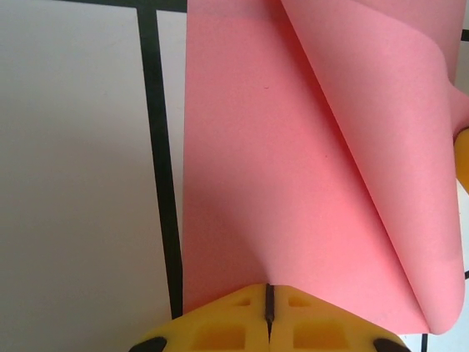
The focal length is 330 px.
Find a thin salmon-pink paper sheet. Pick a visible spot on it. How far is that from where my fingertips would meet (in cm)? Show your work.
Where the fingertips would meet: pixel (269, 301), depth ≈ 9.4 cm
Thin salmon-pink paper sheet: pixel (325, 108), depth ≈ 9.4 cm
Forward = object depth − fingertip depth = 9.4 − 9.4 = 0.0 cm
Right of the fingertips ≈ 1.6 cm
Down from the fingertips ≈ -5.5 cm
Straight-line distance = √(forward² + right² + down²) = √(0.0² + 1.6² + (-5.5)²) = 5.7 cm
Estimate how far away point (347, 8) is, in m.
0.069
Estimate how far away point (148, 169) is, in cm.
7.4
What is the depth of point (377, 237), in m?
0.113
